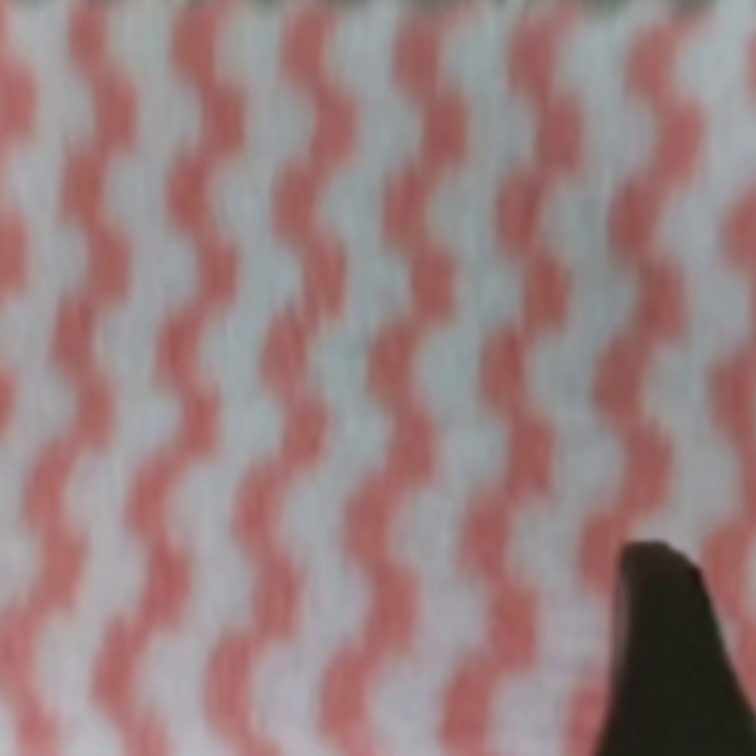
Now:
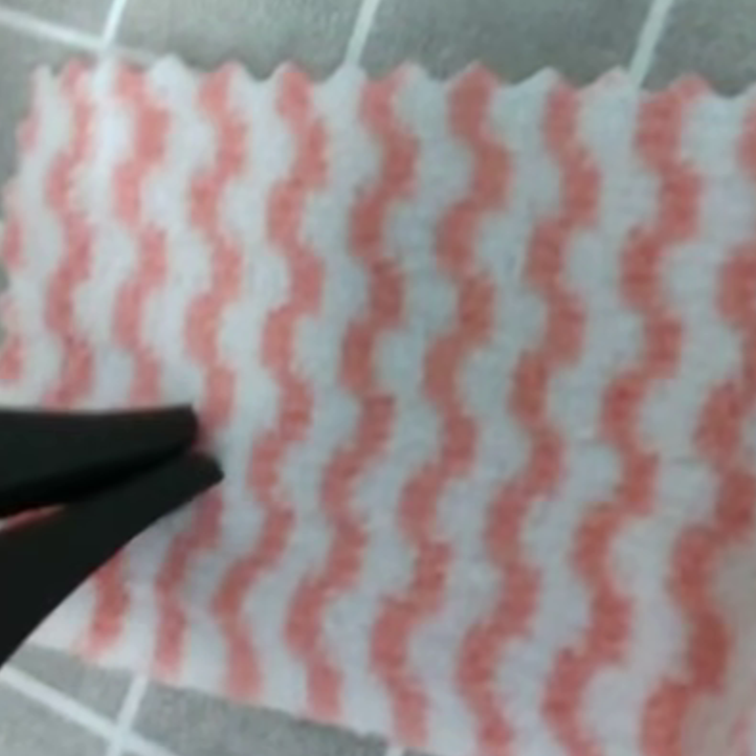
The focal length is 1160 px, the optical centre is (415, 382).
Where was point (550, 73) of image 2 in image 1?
out of view
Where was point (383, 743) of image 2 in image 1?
out of view
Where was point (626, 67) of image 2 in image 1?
out of view
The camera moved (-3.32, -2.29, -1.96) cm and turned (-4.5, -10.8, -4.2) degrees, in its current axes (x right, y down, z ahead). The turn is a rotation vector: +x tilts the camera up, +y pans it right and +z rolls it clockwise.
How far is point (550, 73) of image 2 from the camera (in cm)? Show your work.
Match in image 1: out of view, so can't triangulate
Depth ≈ 18.8 cm
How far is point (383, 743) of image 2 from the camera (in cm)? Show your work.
Match in image 1: out of view, so can't triangulate
Depth ≈ 19.5 cm
